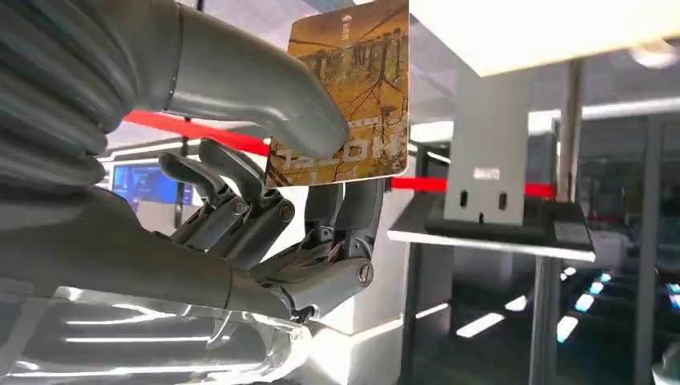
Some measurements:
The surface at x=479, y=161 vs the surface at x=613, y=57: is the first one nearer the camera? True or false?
true
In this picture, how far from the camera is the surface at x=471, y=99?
104.3 centimetres
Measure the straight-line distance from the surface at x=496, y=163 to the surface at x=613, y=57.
188.2 centimetres
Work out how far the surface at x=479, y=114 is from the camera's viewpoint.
102.6 centimetres
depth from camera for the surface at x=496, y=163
98.2 centimetres
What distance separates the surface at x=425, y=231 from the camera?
99.6 centimetres
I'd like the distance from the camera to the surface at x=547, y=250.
87.3 centimetres
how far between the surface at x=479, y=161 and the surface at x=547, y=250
29.6 centimetres
